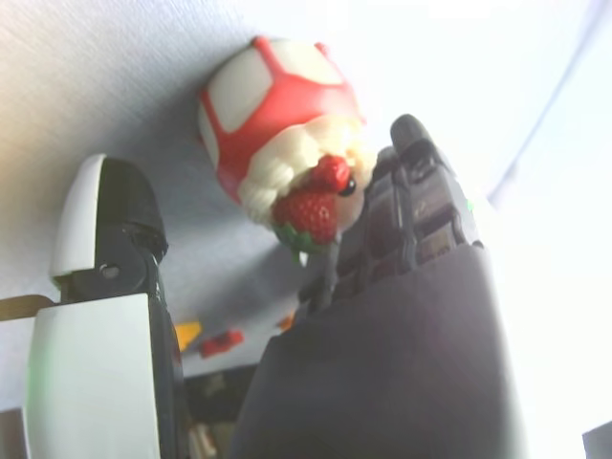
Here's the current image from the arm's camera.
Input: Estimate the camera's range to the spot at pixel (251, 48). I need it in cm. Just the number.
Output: 11.4
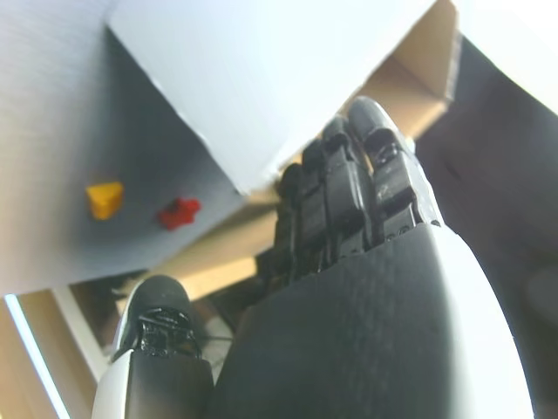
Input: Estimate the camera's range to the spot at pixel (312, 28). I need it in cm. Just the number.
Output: 13.0
